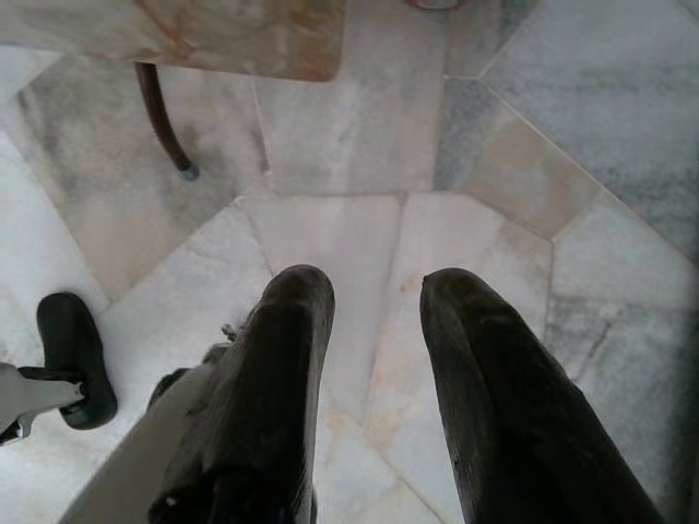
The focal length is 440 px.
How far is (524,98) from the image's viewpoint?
2.100 feet

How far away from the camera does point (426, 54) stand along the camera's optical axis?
25.09 inches

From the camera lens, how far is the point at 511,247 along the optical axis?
0.643 m

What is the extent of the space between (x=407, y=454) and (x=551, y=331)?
280 mm

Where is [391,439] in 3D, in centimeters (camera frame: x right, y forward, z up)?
(6.7, 64.4, -27.1)

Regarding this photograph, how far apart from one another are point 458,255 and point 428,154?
0.509 ft

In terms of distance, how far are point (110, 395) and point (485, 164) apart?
633 mm

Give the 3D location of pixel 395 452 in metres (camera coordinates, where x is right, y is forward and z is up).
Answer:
(0.073, 0.644, -0.290)

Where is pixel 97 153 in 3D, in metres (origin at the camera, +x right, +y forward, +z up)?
(-0.356, 0.623, 0.148)

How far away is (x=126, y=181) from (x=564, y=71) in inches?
26.00

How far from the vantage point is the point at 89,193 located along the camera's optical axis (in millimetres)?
625

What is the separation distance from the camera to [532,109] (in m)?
0.640

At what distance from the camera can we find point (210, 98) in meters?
0.626

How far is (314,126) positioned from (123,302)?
1.233 feet

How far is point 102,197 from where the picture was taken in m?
0.626

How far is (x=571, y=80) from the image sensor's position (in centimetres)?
64.1

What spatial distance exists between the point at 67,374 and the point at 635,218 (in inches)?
32.52

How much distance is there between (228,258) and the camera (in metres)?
0.634
